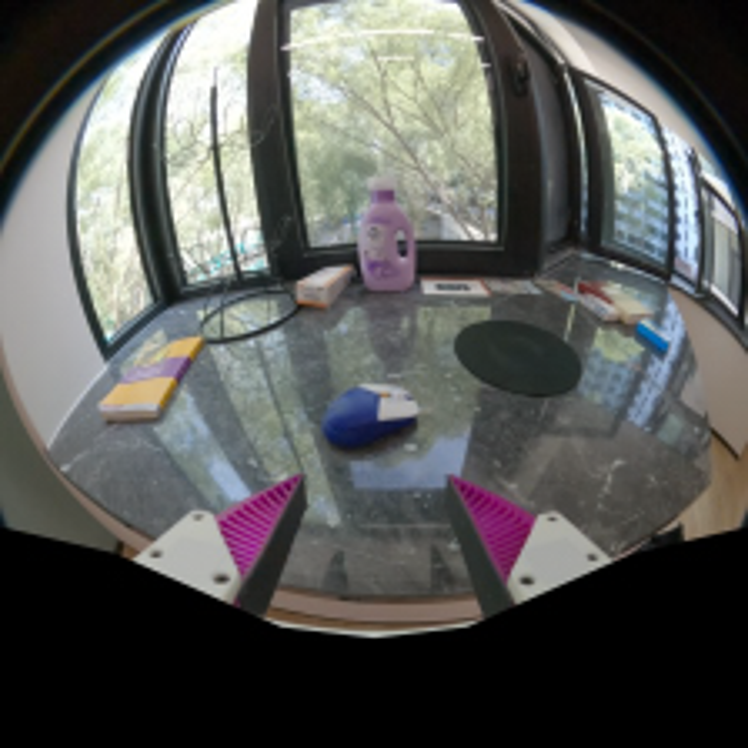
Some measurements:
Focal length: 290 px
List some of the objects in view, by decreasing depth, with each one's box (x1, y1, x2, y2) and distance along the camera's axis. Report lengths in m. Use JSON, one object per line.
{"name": "small white box", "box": [421, 277, 491, 297], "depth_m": 0.678}
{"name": "white card", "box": [484, 277, 541, 294], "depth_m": 0.672}
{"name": "purple detergent bottle", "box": [357, 177, 417, 291], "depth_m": 0.628}
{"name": "small white box", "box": [297, 264, 354, 307], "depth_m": 0.592}
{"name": "small white box", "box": [581, 294, 621, 321], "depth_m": 0.520}
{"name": "black round mat", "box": [454, 321, 581, 397], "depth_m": 0.413}
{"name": "blue computer mouse", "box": [324, 384, 417, 447], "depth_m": 0.295}

